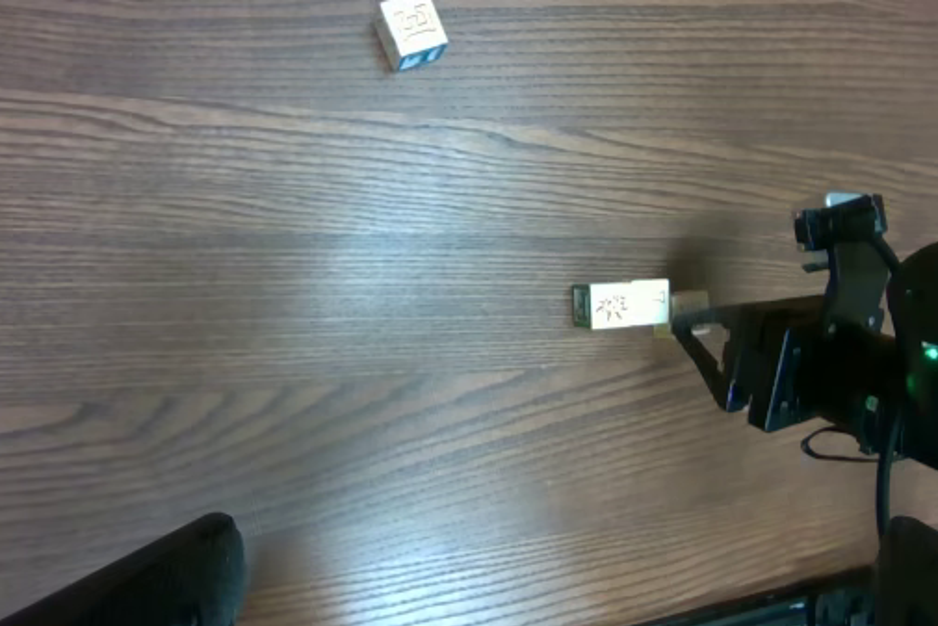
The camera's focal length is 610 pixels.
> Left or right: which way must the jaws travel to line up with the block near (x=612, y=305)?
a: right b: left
a
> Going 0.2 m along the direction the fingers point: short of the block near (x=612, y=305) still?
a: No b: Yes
b
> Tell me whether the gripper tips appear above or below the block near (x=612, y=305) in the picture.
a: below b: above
a
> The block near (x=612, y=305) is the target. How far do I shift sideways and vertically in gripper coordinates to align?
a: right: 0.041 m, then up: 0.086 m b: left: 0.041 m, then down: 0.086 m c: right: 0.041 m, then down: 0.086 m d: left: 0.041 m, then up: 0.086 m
c
